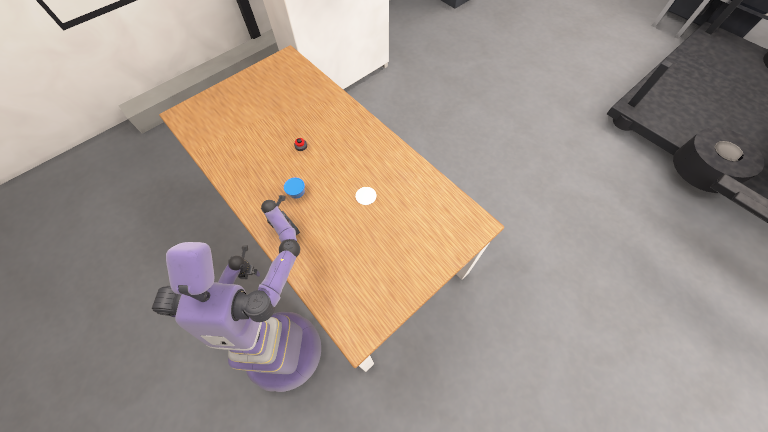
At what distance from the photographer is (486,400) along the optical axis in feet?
6.333

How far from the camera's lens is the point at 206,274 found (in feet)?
3.397

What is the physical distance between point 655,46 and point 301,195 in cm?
388.8

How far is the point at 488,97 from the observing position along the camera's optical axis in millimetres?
3047

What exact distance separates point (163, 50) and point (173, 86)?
0.281 m

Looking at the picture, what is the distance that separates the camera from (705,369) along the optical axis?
6.541 ft

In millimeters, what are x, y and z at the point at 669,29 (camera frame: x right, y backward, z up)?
(2964, -3473, 1936)

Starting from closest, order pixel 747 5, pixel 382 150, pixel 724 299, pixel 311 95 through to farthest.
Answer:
pixel 382 150, pixel 311 95, pixel 724 299, pixel 747 5

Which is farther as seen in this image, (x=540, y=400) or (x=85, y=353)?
(x=85, y=353)

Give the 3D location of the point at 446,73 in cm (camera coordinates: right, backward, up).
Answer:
(59.8, -319.9, 136.3)

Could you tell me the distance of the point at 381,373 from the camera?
2001 millimetres

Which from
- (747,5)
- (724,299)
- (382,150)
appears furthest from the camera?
(747,5)

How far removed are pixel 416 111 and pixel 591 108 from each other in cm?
155.5

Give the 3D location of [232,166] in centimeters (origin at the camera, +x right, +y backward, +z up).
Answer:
(-81.9, -180.7, 26.7)

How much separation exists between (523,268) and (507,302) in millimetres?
275

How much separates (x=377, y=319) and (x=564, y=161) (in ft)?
7.064

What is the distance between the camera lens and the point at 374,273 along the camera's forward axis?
152.2cm

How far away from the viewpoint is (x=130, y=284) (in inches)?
89.35

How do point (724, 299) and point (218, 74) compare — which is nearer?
point (724, 299)

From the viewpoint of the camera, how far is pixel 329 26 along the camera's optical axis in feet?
8.146

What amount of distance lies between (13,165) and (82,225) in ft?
2.739

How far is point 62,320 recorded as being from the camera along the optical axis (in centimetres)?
216.3

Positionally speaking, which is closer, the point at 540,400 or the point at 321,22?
the point at 540,400
